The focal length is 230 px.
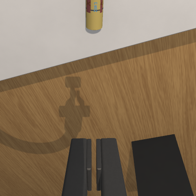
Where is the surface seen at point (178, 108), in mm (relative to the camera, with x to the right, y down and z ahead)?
(447, 56, 1270)

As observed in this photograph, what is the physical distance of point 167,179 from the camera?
121.7 cm

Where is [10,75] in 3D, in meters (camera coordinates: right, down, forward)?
(-0.138, -0.036, 0.353)

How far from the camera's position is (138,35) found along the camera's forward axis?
30.7cm

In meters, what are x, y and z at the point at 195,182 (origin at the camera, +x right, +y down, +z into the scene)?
(0.774, 0.667, 1.805)

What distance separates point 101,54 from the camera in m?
1.048

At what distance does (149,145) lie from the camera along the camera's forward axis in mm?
1408

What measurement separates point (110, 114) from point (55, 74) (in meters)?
0.399

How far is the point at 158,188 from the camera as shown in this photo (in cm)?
119.6

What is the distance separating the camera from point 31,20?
29.4 cm

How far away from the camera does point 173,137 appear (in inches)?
54.99

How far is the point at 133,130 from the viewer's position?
1.400m

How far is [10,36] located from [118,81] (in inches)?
34.21

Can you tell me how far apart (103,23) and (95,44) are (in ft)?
0.107

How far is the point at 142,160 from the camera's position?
134.3cm

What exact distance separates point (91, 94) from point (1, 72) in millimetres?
869
